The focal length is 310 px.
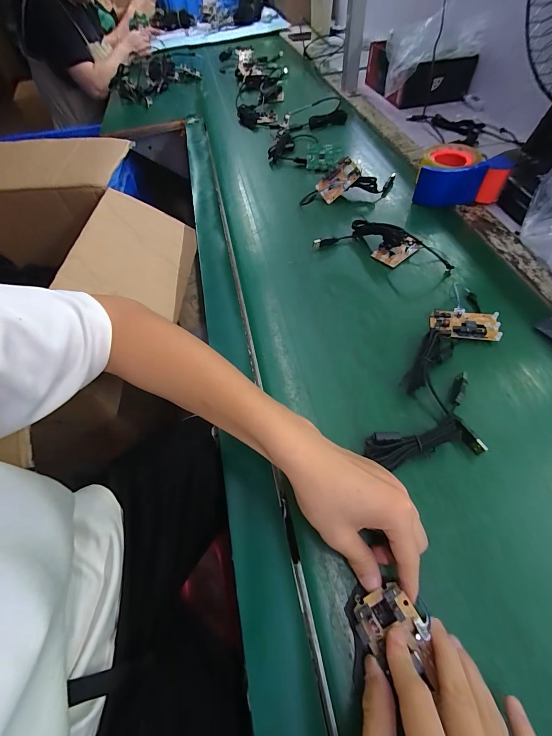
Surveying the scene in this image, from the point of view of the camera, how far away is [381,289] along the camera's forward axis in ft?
1.539

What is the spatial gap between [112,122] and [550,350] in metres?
1.565

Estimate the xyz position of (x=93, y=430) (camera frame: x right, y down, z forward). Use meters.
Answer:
(-0.337, 0.114, 0.571)

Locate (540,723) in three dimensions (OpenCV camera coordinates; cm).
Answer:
(19.0, 25.5, 22.2)

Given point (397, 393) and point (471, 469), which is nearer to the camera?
point (471, 469)

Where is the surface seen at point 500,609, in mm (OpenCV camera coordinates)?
(187, 202, 259)

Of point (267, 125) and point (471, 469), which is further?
point (267, 125)

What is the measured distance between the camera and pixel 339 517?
0.784 feet

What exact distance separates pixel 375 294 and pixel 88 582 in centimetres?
53.0

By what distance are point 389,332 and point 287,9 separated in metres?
2.401

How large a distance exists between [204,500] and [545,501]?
492 mm

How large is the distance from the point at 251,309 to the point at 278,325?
0.056 metres

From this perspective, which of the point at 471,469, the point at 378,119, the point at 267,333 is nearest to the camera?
the point at 471,469

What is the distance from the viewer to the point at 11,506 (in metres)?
0.242

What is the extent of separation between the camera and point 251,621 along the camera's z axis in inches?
10.15

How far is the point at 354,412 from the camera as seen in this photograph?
0.355 meters

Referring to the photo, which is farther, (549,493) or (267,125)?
(267,125)

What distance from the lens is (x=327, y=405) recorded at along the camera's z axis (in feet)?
1.180

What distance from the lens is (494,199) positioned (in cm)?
56.7

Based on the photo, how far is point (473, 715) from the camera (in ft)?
0.605

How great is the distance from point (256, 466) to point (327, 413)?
98mm

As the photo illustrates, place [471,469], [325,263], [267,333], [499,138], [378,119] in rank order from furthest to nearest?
[378,119]
[499,138]
[325,263]
[267,333]
[471,469]

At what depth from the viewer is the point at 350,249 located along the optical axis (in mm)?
531
